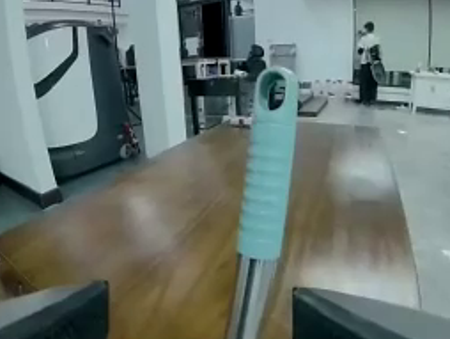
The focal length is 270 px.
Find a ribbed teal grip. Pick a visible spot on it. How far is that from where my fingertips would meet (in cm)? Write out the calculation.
Where the fingertips would meet: at (184, 279), depth ≈ 10.7 cm
Ribbed teal grip: at (273, 126), depth ≈ 12.4 cm
Ahead = object depth − fingertip depth = 12.4 − 10.7 = 1.7 cm
Right of the fingertips ≈ 4.1 cm
Down from the fingertips ≈ -6.5 cm
Straight-line distance = √(ahead² + right² + down²) = √(1.7² + 4.1² + (-6.5)²) = 7.9 cm
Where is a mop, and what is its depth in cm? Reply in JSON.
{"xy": [261, 228], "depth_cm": 12.5}
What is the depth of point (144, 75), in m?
1.770
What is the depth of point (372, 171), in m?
0.540
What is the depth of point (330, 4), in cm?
463.5
